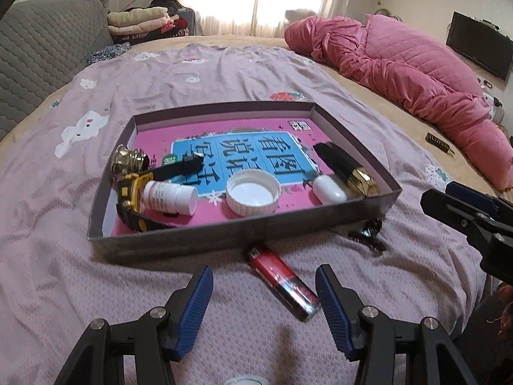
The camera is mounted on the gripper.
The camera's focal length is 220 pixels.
The red lighter — depth (inches)? Reply in plain English. The depth is 6.6 inches.
What is the Euclidean distance between the gold knob @ (127, 158) and the black-gold tube @ (343, 166) (inches)? Reply in plain English. roughly 8.4 inches
I'm curious how wide the red lighter is. In inches, please. Reply in plain English. 0.8 inches or so.
